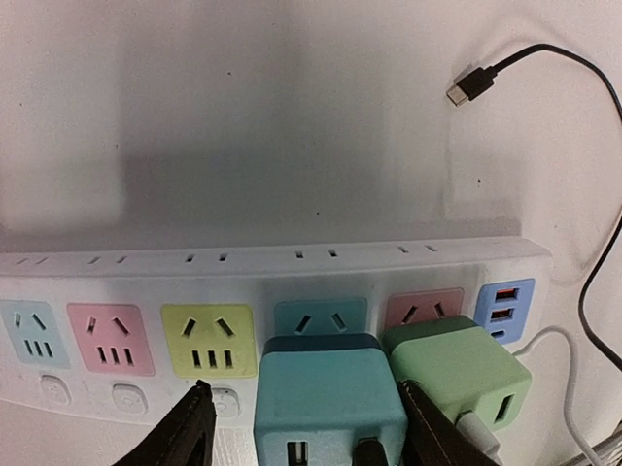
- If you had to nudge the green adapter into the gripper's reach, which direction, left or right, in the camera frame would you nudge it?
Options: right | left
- left
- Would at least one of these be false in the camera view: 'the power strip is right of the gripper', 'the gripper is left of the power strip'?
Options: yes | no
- yes
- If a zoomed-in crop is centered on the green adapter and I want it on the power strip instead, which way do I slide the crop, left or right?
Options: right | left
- left
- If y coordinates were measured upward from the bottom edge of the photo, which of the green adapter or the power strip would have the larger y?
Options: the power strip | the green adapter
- the power strip
